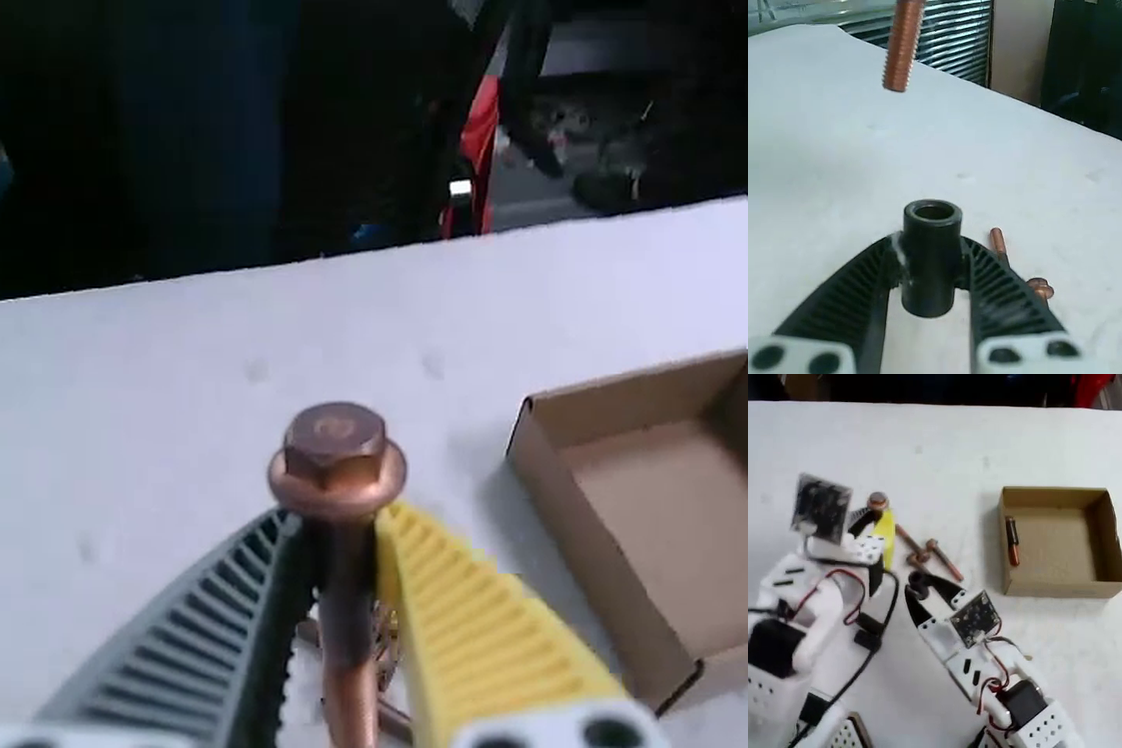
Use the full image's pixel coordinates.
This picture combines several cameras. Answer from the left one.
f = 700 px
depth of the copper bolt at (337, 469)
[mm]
104 millimetres.

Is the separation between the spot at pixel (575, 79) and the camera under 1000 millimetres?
No.

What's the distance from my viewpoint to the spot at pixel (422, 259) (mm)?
542 millimetres.

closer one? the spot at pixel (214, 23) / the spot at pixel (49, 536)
The spot at pixel (49, 536).

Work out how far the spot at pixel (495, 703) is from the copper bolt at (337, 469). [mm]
38 millimetres.

